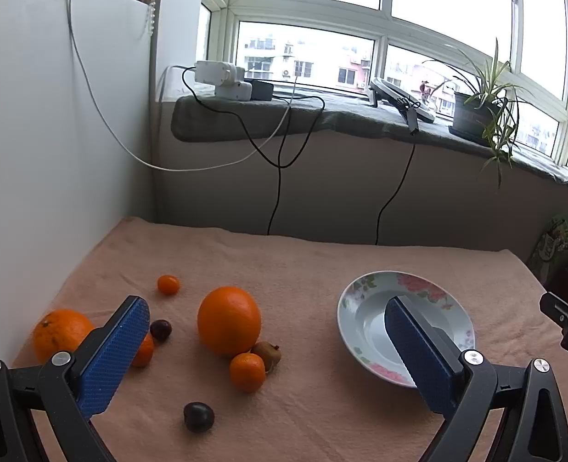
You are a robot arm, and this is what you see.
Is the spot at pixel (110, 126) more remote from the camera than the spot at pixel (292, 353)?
yes

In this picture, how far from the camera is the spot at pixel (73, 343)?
18.8 centimetres

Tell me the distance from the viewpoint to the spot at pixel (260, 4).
93.2 centimetres

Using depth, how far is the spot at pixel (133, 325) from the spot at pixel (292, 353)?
22.2 centimetres

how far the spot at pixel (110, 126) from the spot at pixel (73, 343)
32.6 centimetres

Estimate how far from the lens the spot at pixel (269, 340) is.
29.2 centimetres

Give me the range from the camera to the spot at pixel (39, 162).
21.4 centimetres

